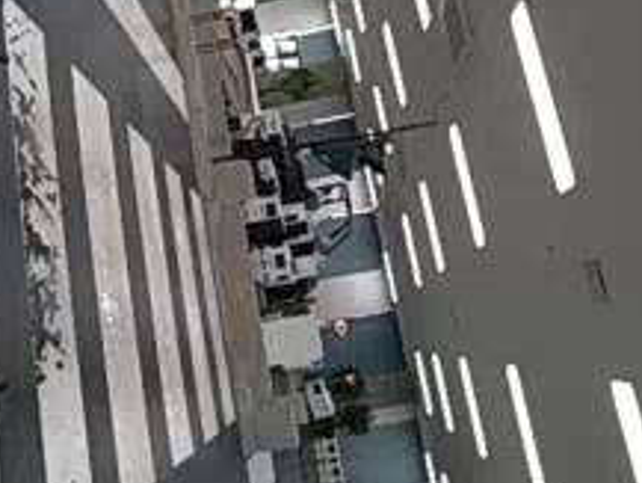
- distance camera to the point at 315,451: 14.58 meters
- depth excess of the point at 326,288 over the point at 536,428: 8.63 meters
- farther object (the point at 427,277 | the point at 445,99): the point at 427,277
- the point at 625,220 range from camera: 3.57 meters
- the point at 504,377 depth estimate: 6.70 meters
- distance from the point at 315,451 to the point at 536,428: 9.37 meters
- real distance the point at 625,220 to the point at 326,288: 11.17 meters
